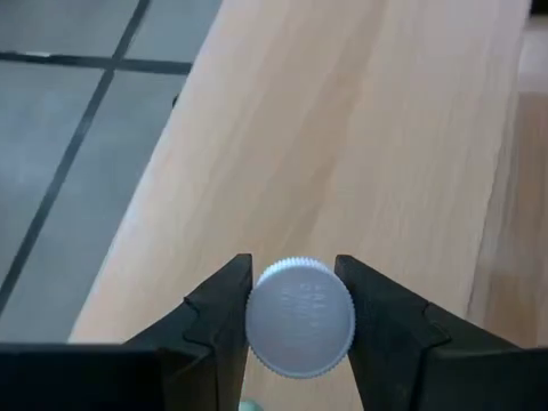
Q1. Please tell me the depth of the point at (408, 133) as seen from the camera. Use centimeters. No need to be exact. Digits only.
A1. 18

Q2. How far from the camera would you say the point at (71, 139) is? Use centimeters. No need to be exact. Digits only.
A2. 162

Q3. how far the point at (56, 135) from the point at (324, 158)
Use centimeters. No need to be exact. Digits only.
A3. 182

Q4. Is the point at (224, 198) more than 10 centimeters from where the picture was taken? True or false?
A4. true

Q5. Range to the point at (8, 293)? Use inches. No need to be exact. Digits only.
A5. 58

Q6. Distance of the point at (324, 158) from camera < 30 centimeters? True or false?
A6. true

